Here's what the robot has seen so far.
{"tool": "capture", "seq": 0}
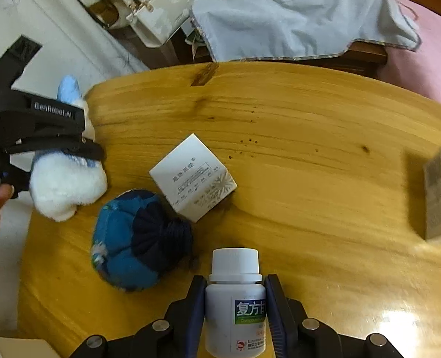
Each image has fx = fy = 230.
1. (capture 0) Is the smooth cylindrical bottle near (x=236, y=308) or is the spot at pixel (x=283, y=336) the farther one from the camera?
It's the smooth cylindrical bottle near (x=236, y=308).
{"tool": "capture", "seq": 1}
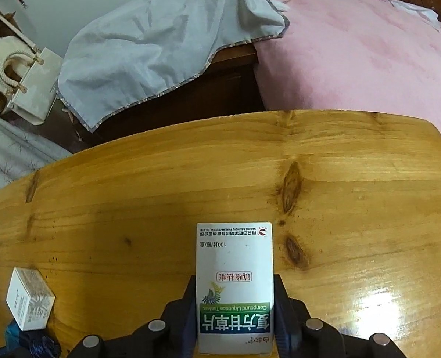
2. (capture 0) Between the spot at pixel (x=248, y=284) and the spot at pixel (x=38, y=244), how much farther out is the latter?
Depth difference is 5.3 inches.
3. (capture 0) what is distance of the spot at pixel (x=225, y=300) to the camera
3.3 inches.
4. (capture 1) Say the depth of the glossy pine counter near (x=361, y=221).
Approximately 4.8 inches.
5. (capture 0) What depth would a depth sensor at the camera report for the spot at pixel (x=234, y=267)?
I'd say 3.7 inches.
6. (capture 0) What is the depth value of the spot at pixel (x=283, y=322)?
2.6 inches or so.
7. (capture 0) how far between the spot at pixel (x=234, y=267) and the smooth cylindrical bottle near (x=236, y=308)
approx 0.7 inches
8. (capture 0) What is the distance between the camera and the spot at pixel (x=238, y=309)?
It's about 3.2 inches away.
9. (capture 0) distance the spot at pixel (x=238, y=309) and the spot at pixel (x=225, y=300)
~0.3 inches
